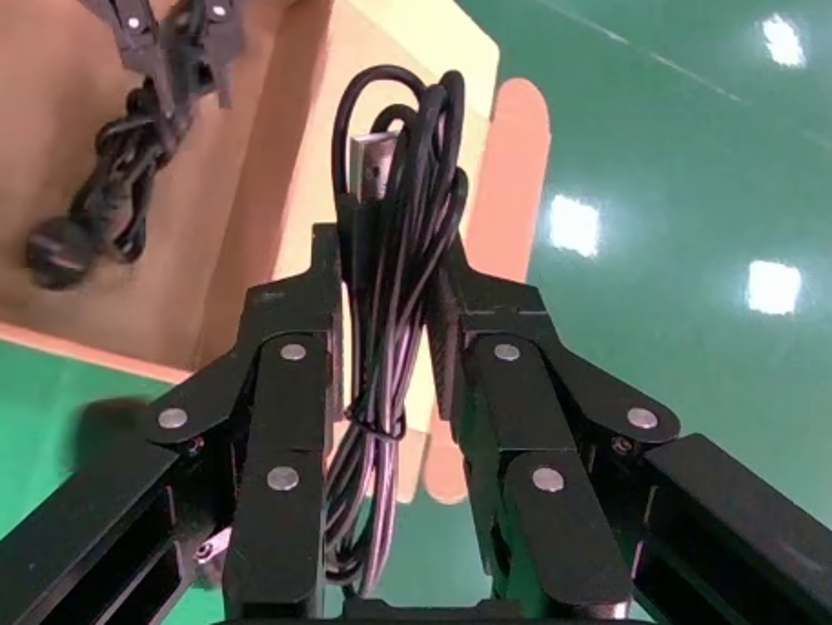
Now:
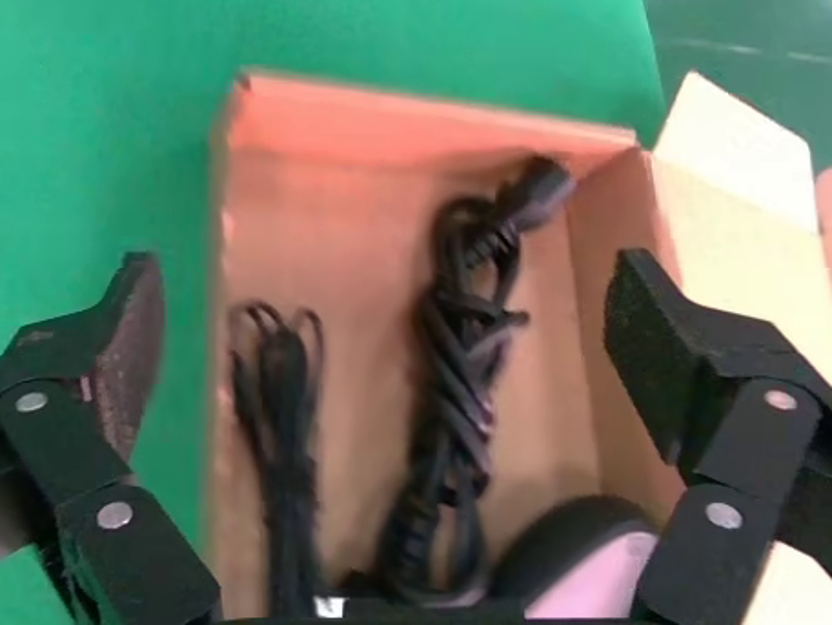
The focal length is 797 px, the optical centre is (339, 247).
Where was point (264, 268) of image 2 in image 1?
out of view
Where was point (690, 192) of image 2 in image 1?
[363, 29]
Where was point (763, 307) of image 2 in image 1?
hidden
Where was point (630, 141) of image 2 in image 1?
out of view
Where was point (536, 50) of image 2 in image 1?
out of view
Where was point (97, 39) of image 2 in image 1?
out of view
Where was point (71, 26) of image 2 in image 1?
out of view
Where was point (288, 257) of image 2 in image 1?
out of view
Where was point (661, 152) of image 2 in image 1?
out of view
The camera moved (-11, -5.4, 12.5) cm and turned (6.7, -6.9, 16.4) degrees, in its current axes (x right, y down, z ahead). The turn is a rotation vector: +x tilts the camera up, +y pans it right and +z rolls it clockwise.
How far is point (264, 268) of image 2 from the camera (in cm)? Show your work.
In image 1: out of view, so can't triangulate
Estimated depth ≈ 30.3 cm
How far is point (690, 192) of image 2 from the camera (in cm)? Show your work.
In image 1: (363, 29)
Lens distortion: small
Without the rotation = (363, 29) rotated by (-6.7, 6.9, -16.4) degrees = (408, 113)
Disparity in x = 408 - 690 = -282 px
Pixels from centre = 408 - 339 = 69 px
Depth = (focal length × move right - pixels from centre × move ahead) / disparity = (797 × (-11) - 69 × 12.5) / (-282) = (-8767 - 862.5) / (-282) = -9629.5 / (-282) = 34.1 cm
